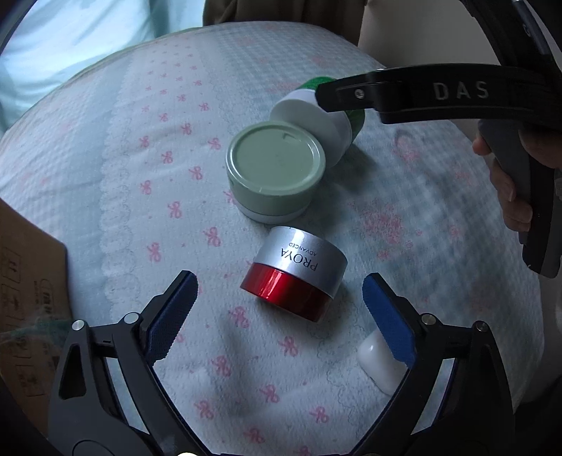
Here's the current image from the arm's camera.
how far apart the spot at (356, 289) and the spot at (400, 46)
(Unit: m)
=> about 0.662 m
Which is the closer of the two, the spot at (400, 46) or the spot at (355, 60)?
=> the spot at (355, 60)
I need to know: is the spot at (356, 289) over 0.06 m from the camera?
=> yes
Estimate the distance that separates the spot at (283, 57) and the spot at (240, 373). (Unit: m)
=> about 0.400 m
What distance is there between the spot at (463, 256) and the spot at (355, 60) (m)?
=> about 0.371 m
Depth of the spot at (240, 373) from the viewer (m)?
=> about 0.112 m
